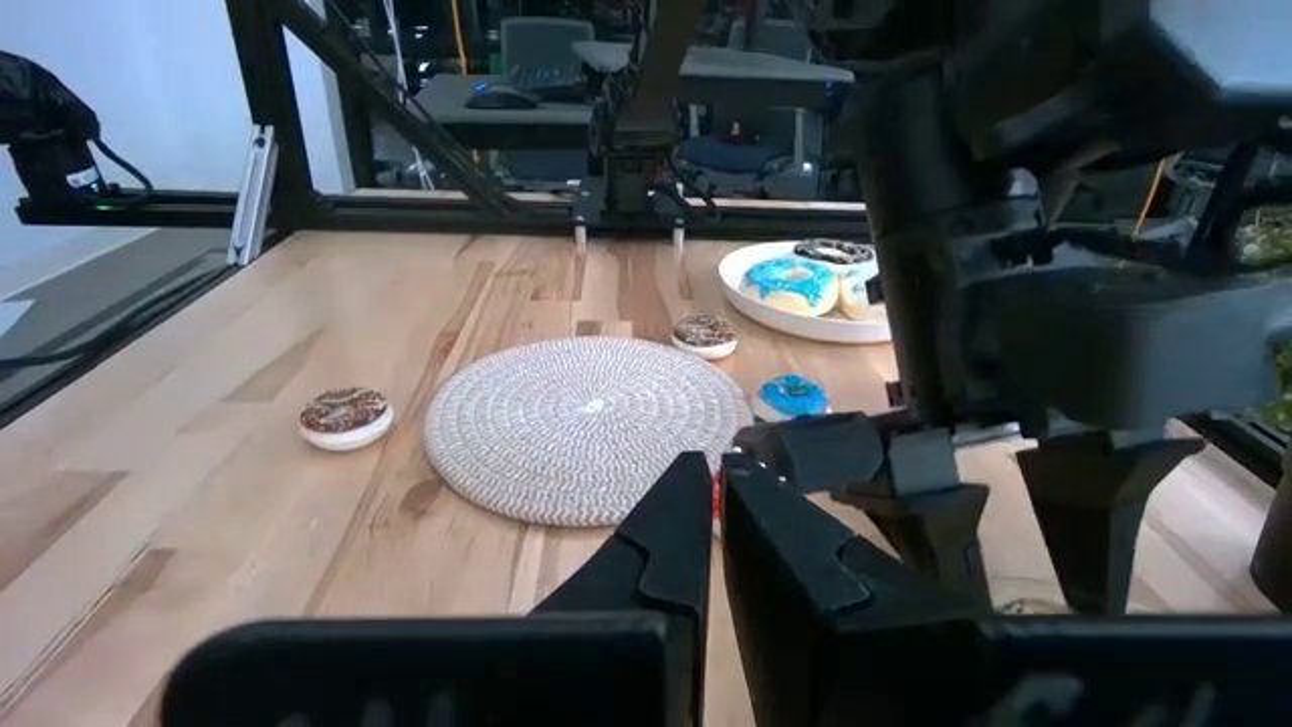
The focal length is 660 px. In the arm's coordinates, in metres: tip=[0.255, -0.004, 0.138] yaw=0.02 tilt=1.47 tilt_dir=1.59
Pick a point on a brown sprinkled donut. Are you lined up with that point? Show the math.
Brown sprinkled donut: at (344, 410)
Going straight down, the gripper lands: below the picture
Error right in the picture ~ -0.187 m
Error up in the picture ~ 0.234 m
Picture right, in the arm's axes = (cos(yaw), sin(yaw)) = (cos(0.02), sin(0.02)) = (1.000, 0.020)
Picture up, in the arm's axes = (-sin(yaw), cos(yaw)) = (-0.020, 1.000)
Move = error right * picture right + error up * picture up = -0.187 * (1.000, 0.020) + 0.234 * (-0.020, 1.000) = (-0.192, 0.230) m
Goal = tip + move = (0.255, -0.004) + (-0.192, 0.230) = (0.063, 0.226) m
Distance to move = sqrt((-0.192)**2 + 0.230**2) = 0.300 m
Lined up (within 0.02 m)? 0.300 >= 0.02, so no
